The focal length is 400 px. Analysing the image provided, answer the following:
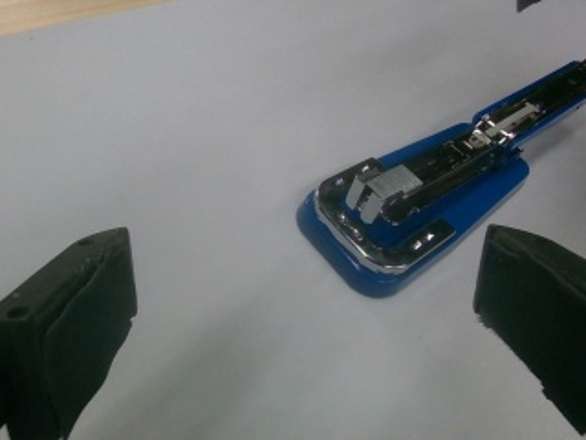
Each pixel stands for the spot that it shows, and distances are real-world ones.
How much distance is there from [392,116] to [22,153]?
206mm

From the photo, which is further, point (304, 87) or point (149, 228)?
point (304, 87)

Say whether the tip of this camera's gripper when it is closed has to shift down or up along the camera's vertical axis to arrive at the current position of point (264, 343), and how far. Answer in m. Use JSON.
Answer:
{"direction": "down", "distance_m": 0.039}

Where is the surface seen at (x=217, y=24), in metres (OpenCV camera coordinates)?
(-0.055, -0.140, 0.281)

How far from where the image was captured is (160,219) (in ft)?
0.569

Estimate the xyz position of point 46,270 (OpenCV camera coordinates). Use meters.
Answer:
(-0.045, 0.009, 0.070)

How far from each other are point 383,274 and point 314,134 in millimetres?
98

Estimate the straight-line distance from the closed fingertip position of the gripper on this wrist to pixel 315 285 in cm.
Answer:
5.8

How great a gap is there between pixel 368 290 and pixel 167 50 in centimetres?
19.9

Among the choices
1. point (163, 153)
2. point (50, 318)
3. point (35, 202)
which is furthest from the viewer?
point (163, 153)

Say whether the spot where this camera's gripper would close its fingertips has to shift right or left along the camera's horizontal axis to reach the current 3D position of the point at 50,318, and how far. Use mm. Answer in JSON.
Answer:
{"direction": "left", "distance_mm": 40}

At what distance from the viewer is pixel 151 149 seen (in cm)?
19.7

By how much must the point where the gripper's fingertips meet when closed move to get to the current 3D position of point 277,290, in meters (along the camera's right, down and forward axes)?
(-0.008, 0.021, 0.049)

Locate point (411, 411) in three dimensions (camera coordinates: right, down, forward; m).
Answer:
(0.042, 0.068, 0.144)

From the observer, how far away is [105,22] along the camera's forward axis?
258 millimetres

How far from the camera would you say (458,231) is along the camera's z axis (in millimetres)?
187

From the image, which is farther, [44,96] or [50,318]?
[44,96]

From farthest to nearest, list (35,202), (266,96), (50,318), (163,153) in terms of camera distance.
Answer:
1. (266,96)
2. (163,153)
3. (35,202)
4. (50,318)

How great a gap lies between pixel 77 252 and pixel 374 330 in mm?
119

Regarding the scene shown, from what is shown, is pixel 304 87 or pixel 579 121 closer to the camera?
pixel 304 87

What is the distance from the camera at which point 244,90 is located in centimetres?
24.0

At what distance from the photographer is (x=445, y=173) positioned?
18.2cm

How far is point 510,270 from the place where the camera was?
0.083m

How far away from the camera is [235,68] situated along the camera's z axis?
253 millimetres

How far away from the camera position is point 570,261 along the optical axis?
0.077m

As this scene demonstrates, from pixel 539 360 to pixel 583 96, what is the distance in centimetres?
22.6

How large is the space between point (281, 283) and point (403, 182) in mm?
65
